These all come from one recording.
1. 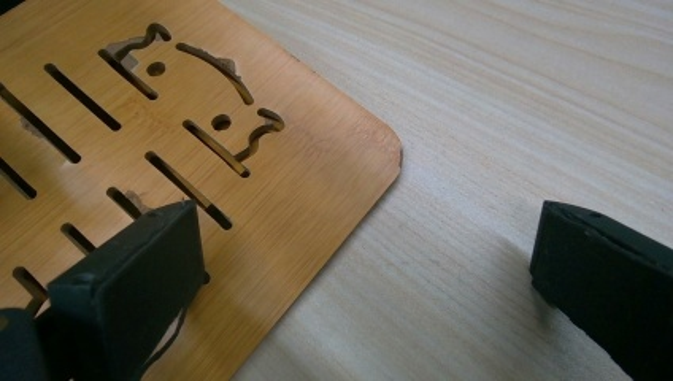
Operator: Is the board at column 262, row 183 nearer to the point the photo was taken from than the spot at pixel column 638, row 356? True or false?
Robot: false
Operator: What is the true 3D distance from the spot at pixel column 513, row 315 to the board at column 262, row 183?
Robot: 7.9 centimetres
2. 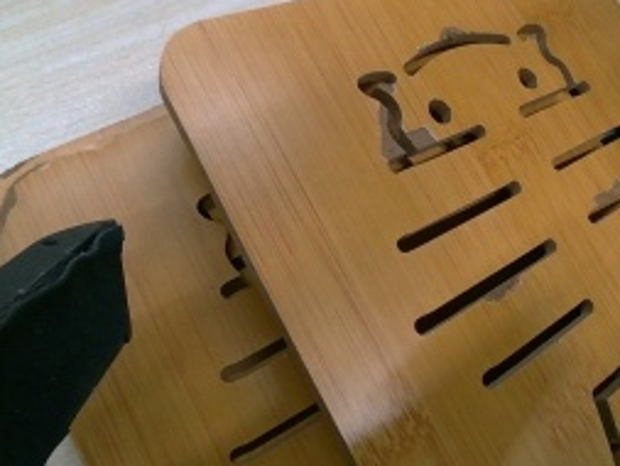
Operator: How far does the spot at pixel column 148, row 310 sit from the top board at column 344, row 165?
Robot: 5.1 centimetres
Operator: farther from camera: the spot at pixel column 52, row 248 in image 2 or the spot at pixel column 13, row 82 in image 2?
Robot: the spot at pixel column 13, row 82 in image 2
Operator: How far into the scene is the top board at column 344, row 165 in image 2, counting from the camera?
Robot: 10.8 centimetres
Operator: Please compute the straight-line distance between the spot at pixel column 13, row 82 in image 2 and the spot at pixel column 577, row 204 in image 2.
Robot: 13.8 centimetres
